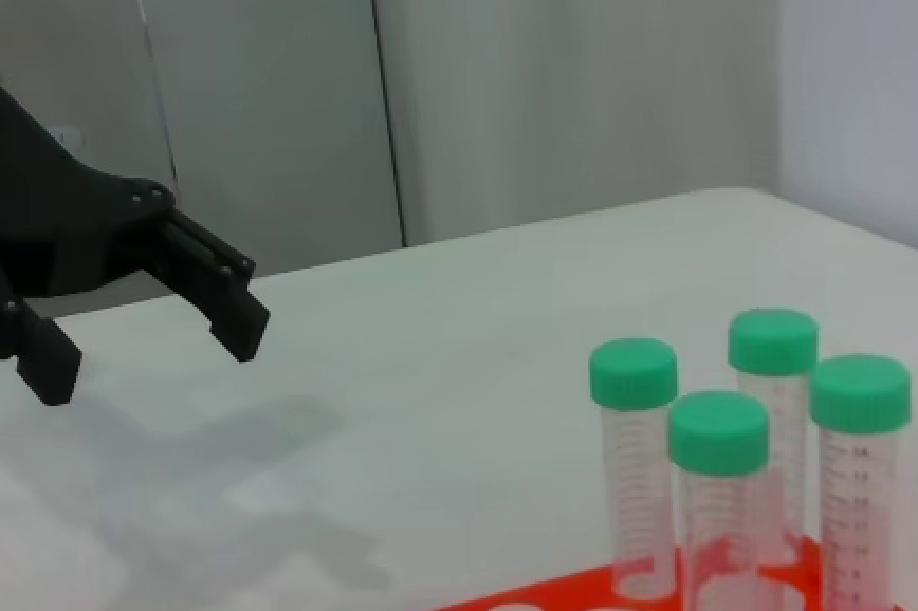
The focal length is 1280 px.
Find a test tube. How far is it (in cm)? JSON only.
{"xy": [633, 371], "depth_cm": 31.9}
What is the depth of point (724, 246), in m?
0.801
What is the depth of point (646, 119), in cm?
111.5
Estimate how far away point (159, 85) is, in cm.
176.2
